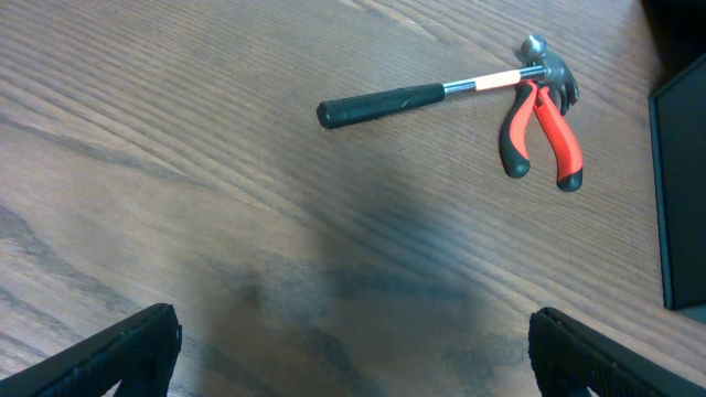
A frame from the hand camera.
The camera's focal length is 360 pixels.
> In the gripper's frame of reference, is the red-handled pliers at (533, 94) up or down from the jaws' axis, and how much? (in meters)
0.029 m up
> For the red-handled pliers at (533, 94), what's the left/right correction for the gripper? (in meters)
0.122 m to the right
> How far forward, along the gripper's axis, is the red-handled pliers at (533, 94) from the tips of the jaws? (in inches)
about 7.2 in
